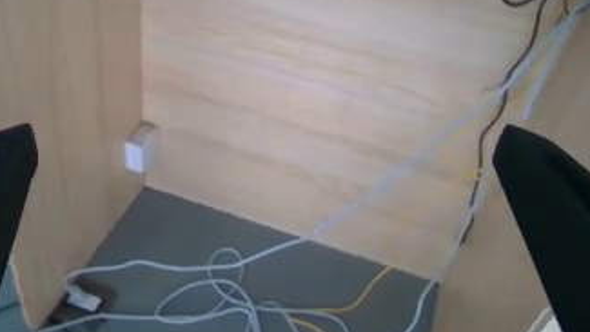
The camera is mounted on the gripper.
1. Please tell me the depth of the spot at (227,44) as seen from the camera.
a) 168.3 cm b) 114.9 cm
b
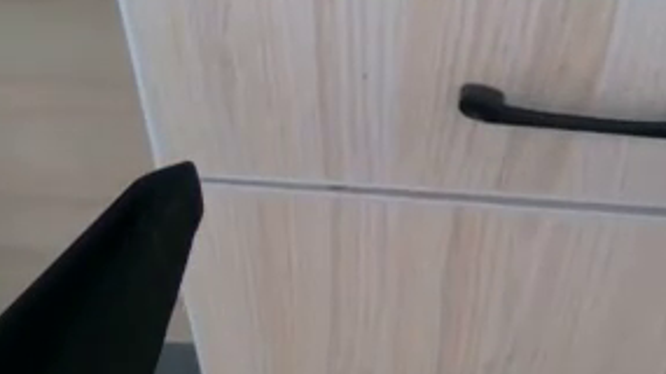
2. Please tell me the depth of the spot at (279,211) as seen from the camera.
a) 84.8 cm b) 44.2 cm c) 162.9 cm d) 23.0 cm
b
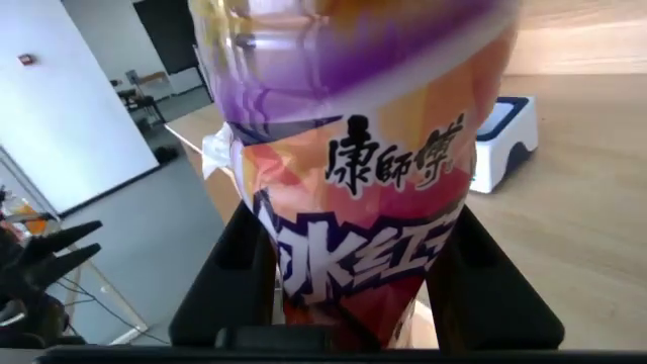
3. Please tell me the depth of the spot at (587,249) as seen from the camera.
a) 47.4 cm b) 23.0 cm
b
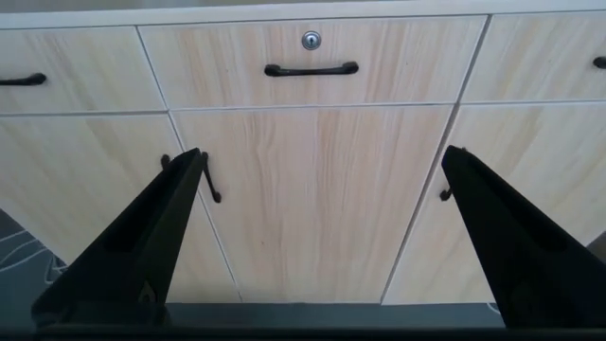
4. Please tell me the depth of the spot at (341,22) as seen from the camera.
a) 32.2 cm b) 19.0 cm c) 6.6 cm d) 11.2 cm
a
